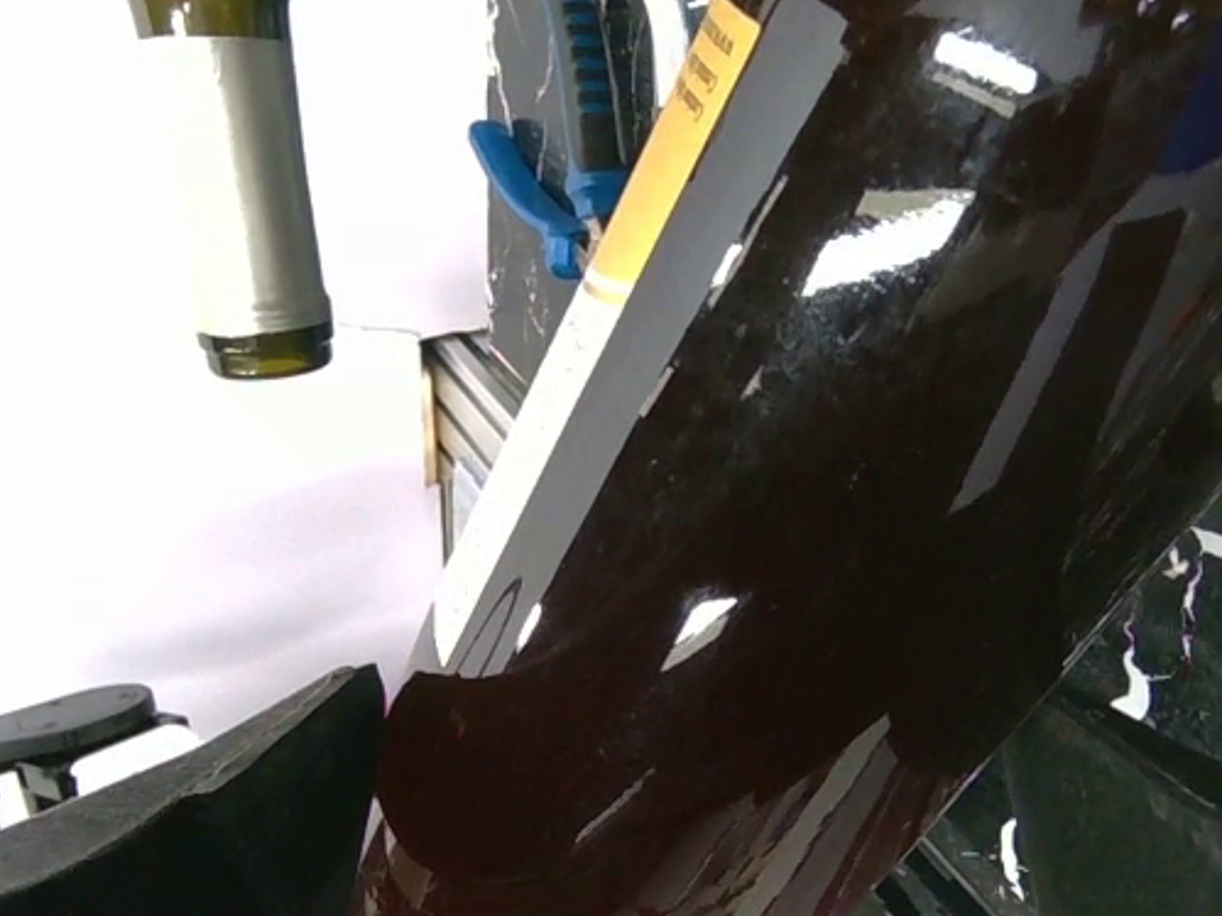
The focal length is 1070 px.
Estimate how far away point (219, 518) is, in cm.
58.5
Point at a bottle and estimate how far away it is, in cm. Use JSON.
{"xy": [1029, 199], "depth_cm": 8.2}
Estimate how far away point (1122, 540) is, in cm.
10.2
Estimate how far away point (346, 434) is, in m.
0.60
